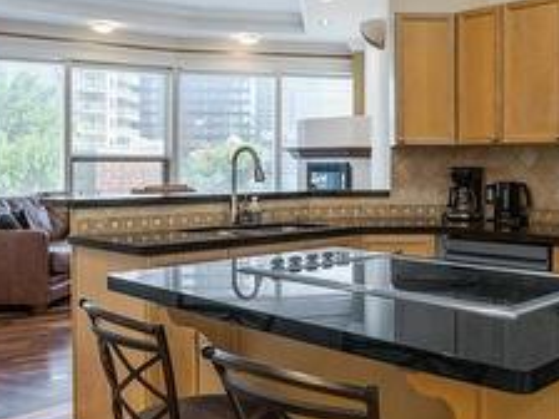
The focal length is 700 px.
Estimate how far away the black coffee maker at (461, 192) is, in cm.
416.8
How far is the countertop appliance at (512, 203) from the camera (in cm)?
395.7
